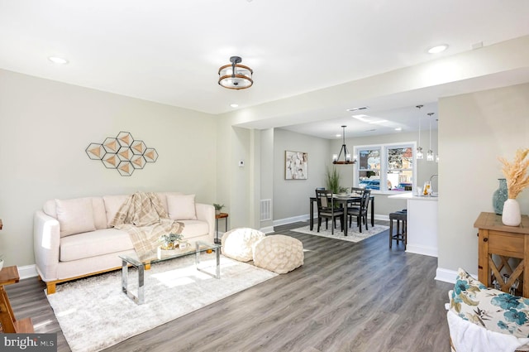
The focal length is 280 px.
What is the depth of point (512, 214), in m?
2.440
